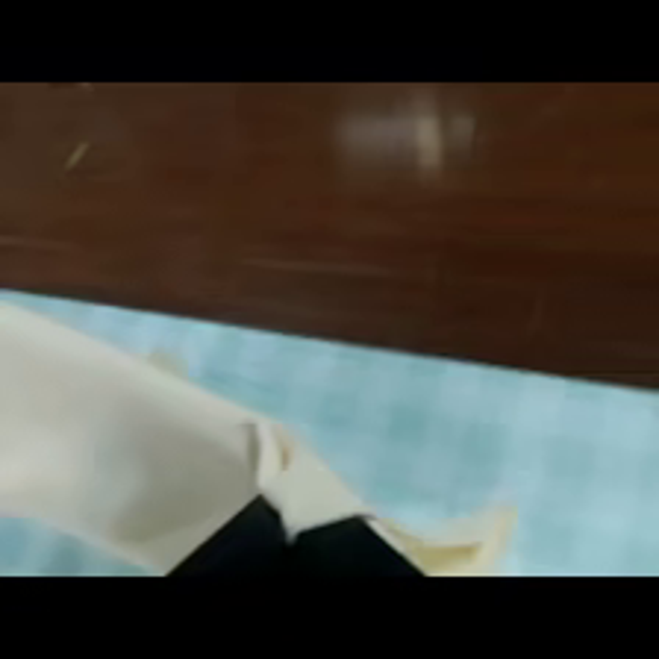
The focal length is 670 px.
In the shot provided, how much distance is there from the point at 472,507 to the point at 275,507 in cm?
48.6

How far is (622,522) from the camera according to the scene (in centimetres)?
57.7

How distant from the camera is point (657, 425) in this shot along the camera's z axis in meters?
0.599

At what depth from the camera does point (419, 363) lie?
0.698 meters

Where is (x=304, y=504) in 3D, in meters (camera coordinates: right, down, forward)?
(0.005, 0.036, 0.174)

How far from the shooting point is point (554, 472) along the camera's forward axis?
608 mm

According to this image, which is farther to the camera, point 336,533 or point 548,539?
point 548,539

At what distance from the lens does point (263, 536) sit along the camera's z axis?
15.1cm

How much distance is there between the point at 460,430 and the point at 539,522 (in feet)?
0.359

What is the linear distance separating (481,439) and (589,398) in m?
0.105

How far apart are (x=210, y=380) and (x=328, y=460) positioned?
0.576 feet

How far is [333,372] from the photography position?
0.724m

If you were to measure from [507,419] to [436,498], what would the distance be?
0.337 ft

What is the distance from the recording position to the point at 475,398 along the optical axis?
0.662 m

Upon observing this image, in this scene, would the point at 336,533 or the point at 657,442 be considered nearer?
the point at 336,533

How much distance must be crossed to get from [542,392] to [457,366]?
0.280 ft

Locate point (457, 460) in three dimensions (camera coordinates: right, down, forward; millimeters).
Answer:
(162, 89, 637)

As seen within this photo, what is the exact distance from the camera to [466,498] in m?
0.621

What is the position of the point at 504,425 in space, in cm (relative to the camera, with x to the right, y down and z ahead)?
(20.8, 5.6, 64.2)

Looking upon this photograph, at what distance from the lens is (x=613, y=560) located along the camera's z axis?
1.845ft

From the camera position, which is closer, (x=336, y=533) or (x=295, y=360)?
(x=336, y=533)
